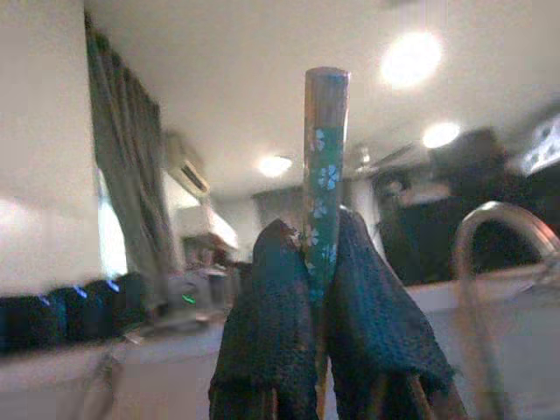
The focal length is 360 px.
> Compute the depth of the spot at (x=327, y=307) in camera coordinates.
about 74 millimetres
> Looking at this photo, what's the depth of the spot at (x=311, y=119)?
about 73 millimetres
> How much distance separates the camera from the spot at (x=311, y=208)?
about 75 millimetres
> How far is the spot at (x=311, y=208) from the spot at (x=342, y=227)?
about 10 millimetres
> Range to the spot at (x=342, y=227)?
about 80 millimetres
> Say the depth of the spot at (x=326, y=315).
about 74 millimetres
> Estimate the true distance between the spot at (x=311, y=119) and the spot at (x=353, y=259).
about 30 millimetres
> How far back from the lens is the spot at (x=345, y=298)?
about 67 millimetres
